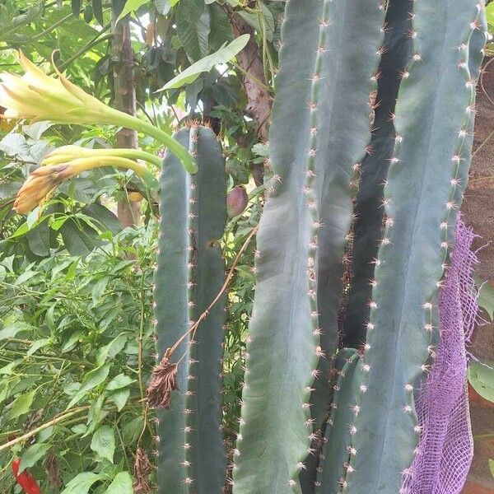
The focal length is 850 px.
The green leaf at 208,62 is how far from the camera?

It's 130 centimetres away.

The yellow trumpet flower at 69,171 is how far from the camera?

It's 121 centimetres away.

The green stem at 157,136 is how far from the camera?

It's 128 centimetres away.

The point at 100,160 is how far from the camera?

It's 126 centimetres away.

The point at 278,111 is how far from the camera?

It's 123 centimetres away.

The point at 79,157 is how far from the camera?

It's 124 centimetres away.

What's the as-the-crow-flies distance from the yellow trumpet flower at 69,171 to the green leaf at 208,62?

roughly 27 centimetres

